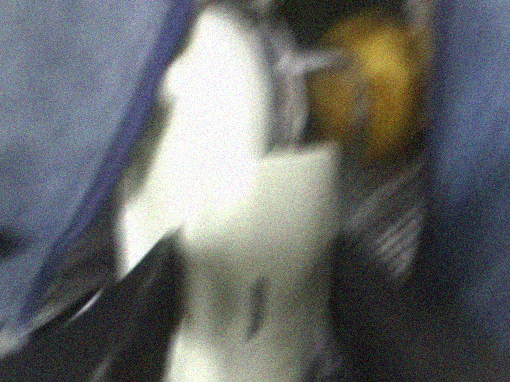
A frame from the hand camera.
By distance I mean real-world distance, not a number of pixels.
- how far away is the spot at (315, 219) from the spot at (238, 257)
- about 0.8 inches
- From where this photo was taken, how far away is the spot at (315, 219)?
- about 3.7 inches
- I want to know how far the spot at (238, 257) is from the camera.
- about 3.7 inches
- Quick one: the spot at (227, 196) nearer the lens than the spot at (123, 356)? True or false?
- false
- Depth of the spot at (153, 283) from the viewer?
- about 3.5 inches
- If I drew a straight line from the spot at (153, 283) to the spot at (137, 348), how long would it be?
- about 0.6 inches
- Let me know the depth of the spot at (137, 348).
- about 3.0 inches
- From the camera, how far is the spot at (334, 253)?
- about 4.2 inches
